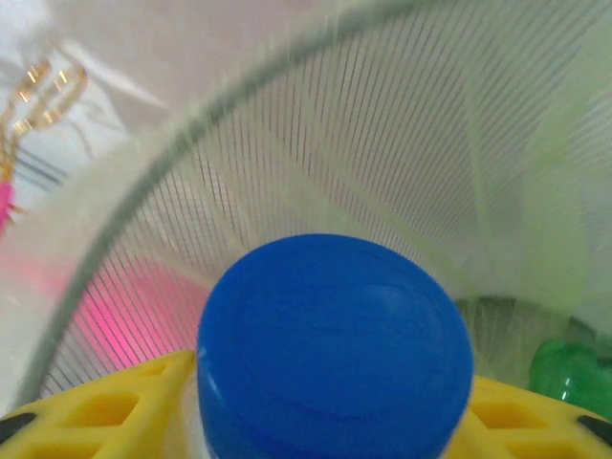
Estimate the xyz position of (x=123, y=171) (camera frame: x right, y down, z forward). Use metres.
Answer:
(-0.079, -0.027, 0.163)

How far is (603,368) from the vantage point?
0.240m

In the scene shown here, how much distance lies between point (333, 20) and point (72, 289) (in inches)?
6.00

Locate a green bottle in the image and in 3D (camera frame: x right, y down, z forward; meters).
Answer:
(574,374), at (0.174, 0.092, 0.242)

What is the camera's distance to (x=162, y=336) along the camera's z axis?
18.7 cm

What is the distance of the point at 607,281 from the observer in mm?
198

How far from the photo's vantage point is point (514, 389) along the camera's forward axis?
0.240 feet

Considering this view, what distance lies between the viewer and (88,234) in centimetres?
16.1

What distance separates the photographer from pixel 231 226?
196 millimetres

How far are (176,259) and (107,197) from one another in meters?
0.043

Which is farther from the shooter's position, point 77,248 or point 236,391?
point 77,248

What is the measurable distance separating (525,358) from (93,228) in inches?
12.26

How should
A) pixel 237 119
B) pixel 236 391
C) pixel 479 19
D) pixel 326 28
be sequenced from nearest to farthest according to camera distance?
pixel 236 391, pixel 479 19, pixel 326 28, pixel 237 119

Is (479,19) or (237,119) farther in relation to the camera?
(237,119)

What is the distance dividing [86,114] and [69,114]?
27 millimetres

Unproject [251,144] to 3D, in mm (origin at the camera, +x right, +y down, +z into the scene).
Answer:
(-26, -41, 176)

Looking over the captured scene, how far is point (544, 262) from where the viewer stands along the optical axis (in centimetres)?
22.9

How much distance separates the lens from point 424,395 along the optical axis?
0.056 metres
